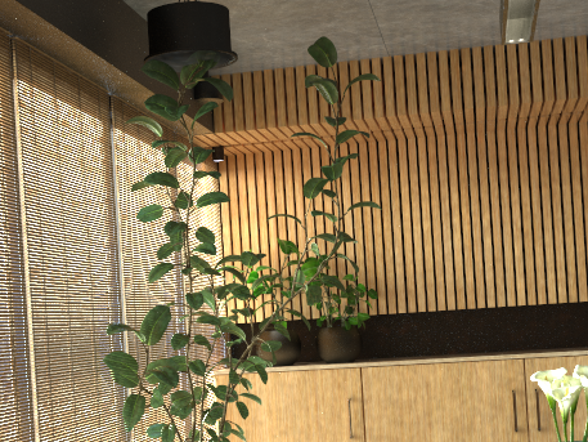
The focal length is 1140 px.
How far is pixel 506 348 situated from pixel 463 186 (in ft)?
4.54

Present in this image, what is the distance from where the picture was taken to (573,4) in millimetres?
7405

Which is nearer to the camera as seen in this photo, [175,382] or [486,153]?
[175,382]

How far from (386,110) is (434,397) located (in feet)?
7.24

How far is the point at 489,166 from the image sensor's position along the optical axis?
9397mm

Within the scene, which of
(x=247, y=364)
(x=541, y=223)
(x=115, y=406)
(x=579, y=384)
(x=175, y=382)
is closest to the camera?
(x=579, y=384)

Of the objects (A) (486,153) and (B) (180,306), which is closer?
(B) (180,306)

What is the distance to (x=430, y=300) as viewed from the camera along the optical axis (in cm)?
939

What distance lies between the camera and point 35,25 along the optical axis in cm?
540

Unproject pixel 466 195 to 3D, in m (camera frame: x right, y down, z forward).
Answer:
(1.40, -0.20, 9.41)

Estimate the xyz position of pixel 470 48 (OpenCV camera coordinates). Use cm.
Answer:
(126, -122, 839)

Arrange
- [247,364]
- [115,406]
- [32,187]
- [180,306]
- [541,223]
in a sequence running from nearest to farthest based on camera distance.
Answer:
[32,187], [115,406], [247,364], [180,306], [541,223]

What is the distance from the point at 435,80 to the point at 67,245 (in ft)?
11.2

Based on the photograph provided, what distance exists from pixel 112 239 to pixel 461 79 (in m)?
3.48

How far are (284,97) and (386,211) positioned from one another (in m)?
1.50

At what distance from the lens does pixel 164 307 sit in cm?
646

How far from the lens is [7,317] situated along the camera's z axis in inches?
212

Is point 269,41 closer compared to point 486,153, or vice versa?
point 269,41

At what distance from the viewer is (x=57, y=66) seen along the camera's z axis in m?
6.13

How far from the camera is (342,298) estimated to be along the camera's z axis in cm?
951

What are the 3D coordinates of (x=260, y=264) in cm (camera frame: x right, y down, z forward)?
(-28, 37, 968)

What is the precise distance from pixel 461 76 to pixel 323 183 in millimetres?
2422

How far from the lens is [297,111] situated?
28.3ft
